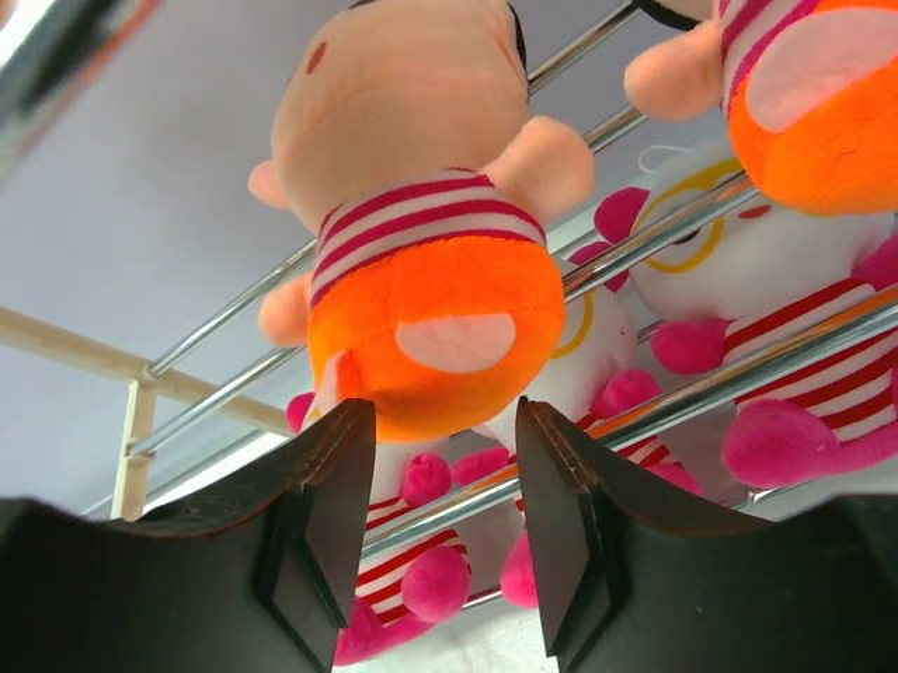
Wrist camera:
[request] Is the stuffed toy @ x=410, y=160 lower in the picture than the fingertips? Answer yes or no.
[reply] No.
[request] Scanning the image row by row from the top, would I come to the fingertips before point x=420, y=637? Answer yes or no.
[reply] Yes.
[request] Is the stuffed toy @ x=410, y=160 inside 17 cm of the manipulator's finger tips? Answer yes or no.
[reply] Yes.
